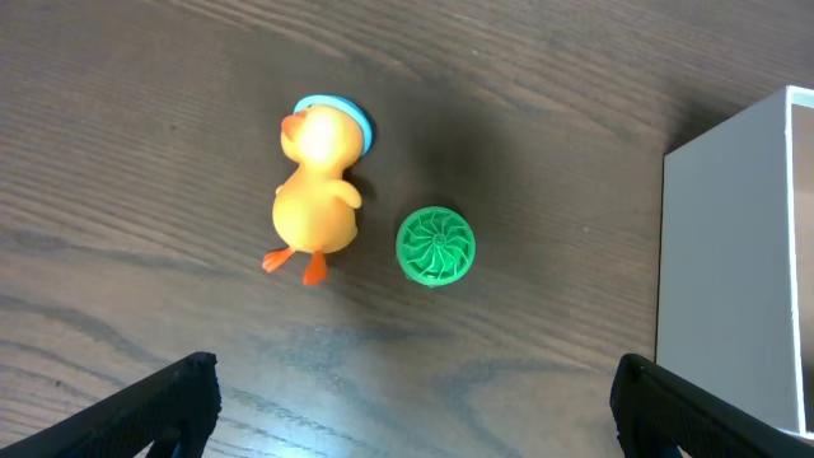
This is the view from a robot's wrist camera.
Planning a pinch grasp on the green toy: how wide is it? Say it as you would aloud. Answer: Five centimetres.
